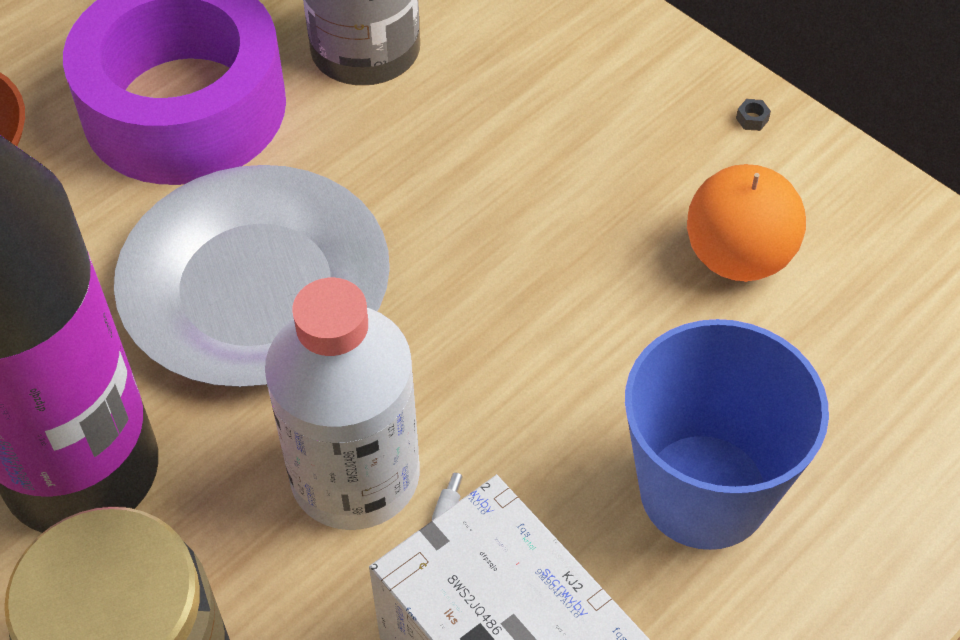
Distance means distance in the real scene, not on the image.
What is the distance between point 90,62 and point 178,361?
184mm

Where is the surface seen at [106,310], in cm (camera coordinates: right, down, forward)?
(-15.6, -0.4, 62.6)

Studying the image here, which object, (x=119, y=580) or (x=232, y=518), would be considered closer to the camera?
(x=119, y=580)

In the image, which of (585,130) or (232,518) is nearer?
(232,518)

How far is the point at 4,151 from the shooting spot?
54.2 cm

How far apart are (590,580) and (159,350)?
0.857 feet

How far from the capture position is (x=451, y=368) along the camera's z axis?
0.751m

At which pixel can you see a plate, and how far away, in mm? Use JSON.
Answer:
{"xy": [240, 266], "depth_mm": 783}

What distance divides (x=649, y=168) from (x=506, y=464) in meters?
0.202

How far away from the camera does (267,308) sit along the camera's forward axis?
2.519 ft

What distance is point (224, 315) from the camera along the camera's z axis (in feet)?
2.512

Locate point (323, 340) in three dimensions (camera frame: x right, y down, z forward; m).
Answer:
(-0.063, 0.008, 0.599)

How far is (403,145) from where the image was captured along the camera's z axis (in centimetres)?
83.5

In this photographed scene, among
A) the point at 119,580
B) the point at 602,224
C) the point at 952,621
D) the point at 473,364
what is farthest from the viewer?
the point at 602,224

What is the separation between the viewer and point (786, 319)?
767 millimetres

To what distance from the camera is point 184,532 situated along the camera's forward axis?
0.701m

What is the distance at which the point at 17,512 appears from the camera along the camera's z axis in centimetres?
69.4

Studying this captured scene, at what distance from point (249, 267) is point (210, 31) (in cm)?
15.7
